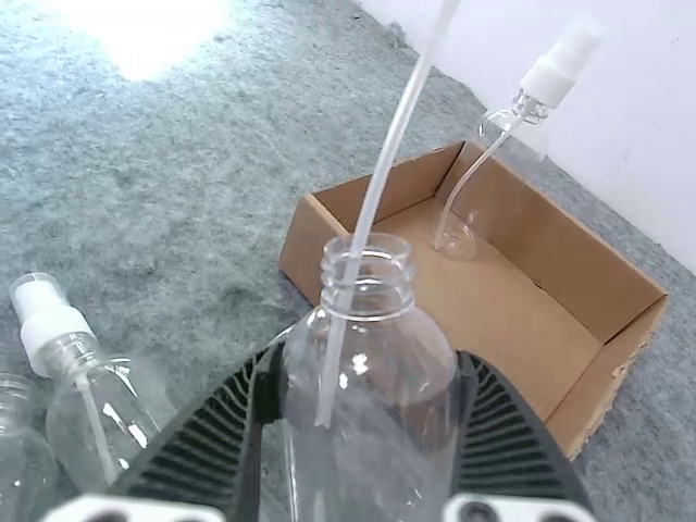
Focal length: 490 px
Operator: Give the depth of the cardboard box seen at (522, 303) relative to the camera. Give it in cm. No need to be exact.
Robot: 29
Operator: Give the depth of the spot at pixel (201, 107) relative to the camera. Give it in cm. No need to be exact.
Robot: 31
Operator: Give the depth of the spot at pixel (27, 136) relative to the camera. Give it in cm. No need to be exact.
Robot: 25
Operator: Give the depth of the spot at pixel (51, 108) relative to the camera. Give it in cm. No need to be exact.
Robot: 27
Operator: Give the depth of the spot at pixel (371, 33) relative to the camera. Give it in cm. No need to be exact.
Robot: 45
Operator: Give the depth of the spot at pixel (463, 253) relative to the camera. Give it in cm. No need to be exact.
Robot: 30
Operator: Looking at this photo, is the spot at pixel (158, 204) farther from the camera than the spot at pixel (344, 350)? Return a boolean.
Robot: True
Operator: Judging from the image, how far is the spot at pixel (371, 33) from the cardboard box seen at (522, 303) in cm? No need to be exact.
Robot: 30
